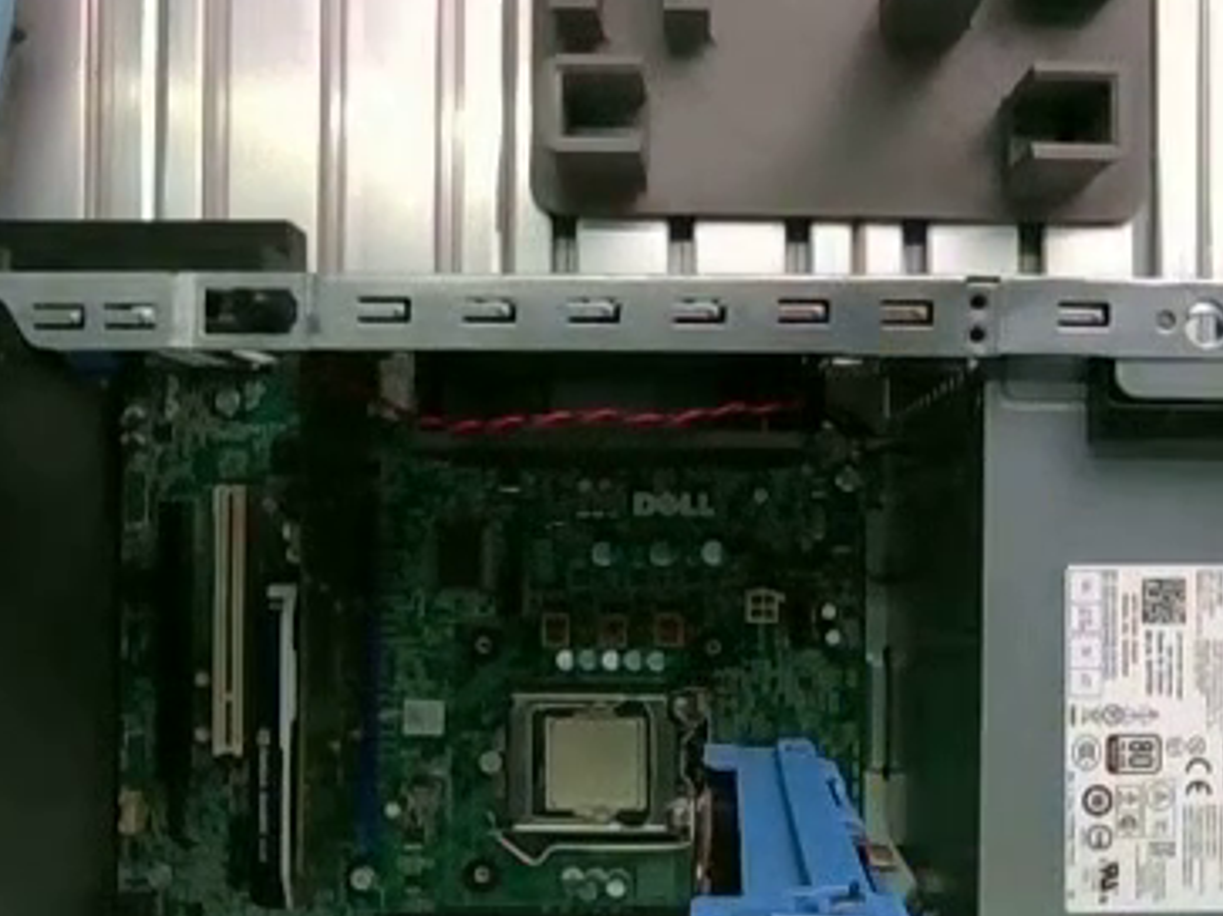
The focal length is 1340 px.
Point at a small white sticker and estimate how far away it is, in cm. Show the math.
Location: (1157, 718)
Edge pixels: (1158, 564), (1158, 914)
Size in pixels = 914 - 564 = 350 px
Actual size ≈ 7.8 cm
Distance from the camera = focal length * actual size / size in pixels = 1340 * 7.8 / 350 = 29.9 cm
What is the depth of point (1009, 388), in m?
0.295
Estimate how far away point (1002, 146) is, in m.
0.448
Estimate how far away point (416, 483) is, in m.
0.434
